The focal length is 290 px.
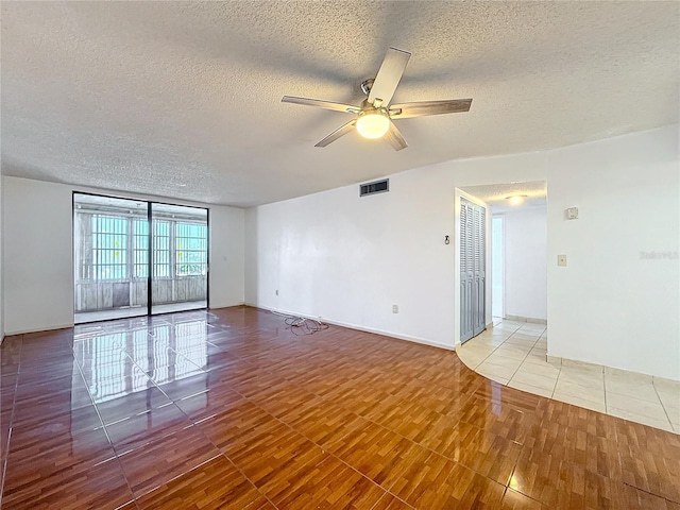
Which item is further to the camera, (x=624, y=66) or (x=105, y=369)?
(x=105, y=369)

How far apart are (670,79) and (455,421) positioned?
2.88 meters

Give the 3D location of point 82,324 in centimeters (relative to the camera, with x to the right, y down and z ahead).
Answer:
(-478, 129, 530)

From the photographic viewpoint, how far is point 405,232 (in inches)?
170

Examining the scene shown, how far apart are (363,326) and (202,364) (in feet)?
8.30

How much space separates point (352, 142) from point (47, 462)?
3.48 m

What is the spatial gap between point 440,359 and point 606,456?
5.73ft

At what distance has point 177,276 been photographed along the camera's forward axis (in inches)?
298

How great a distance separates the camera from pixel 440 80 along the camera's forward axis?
1979 mm

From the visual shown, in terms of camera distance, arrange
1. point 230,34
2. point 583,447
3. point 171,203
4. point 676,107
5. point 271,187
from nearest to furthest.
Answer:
point 230,34 → point 583,447 → point 676,107 → point 271,187 → point 171,203

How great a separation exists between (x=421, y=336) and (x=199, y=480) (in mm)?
3187

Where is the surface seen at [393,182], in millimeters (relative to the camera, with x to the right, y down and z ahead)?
(841, -1140, 4473)

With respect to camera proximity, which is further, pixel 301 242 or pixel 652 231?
pixel 301 242

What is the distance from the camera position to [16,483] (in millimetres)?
1589

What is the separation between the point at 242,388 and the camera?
9.02 feet

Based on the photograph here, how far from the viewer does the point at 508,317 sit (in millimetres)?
5773

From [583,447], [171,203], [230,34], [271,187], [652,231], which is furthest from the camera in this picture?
[171,203]

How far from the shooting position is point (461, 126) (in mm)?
2727

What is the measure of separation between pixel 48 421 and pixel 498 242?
7.00 m

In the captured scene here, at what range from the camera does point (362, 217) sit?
4930mm

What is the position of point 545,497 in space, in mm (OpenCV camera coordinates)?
(1078, 1273, 1497)

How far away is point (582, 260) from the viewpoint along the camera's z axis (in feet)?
10.4

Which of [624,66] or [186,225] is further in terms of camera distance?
[186,225]
